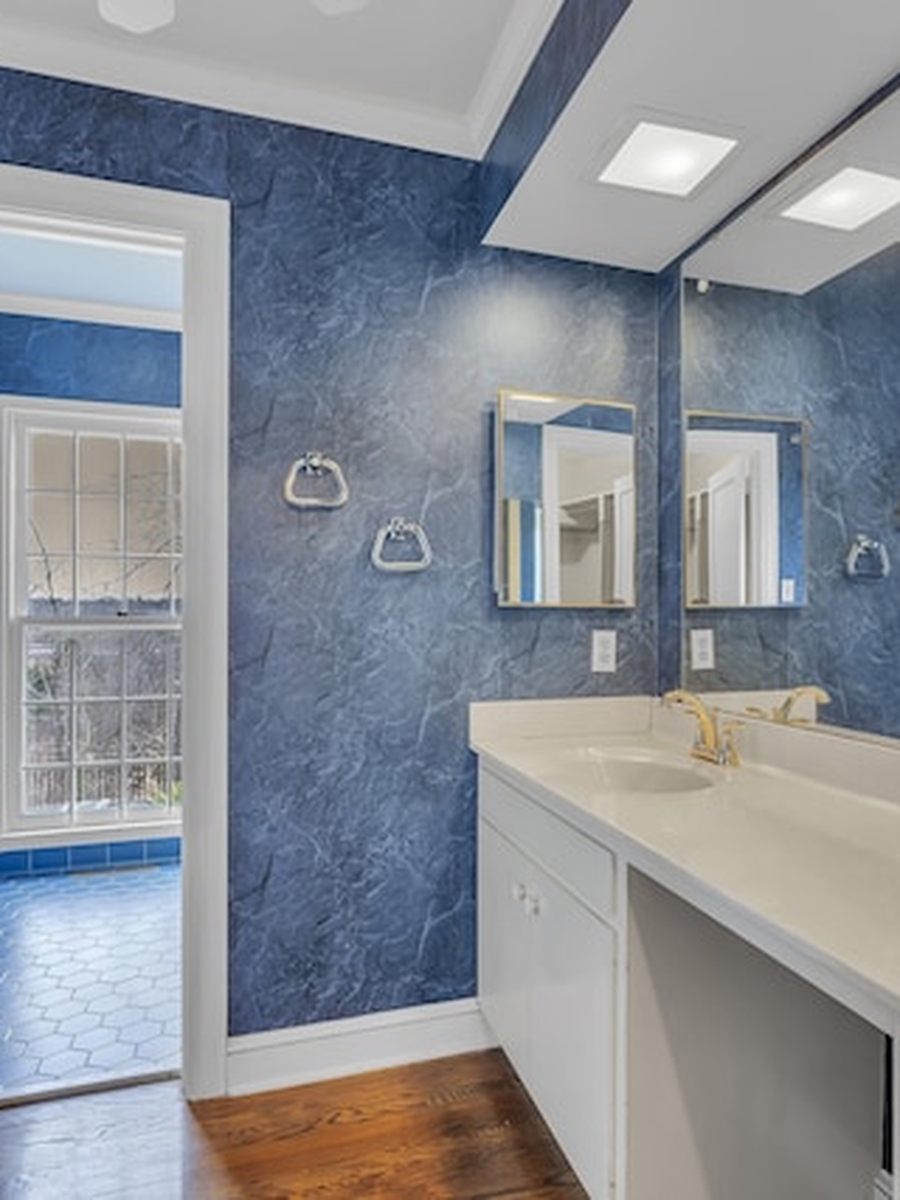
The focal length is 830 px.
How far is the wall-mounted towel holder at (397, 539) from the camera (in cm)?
218.2
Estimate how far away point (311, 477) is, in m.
2.09
